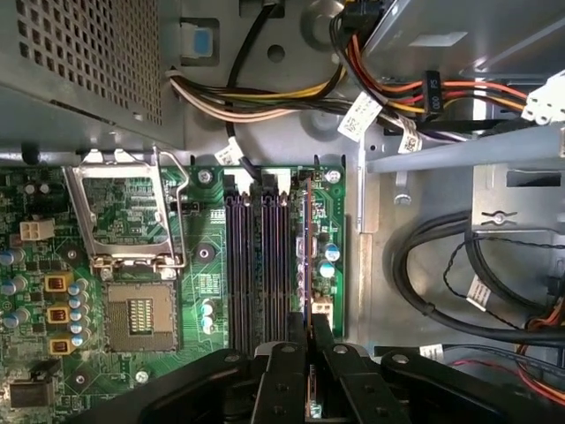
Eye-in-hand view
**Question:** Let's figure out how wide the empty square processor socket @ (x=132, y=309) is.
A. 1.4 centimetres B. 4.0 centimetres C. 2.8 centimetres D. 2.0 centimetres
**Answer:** B

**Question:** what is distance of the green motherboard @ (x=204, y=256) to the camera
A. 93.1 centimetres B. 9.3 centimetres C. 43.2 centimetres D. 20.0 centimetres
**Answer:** D

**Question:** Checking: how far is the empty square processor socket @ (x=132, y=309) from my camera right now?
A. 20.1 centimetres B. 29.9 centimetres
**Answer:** A

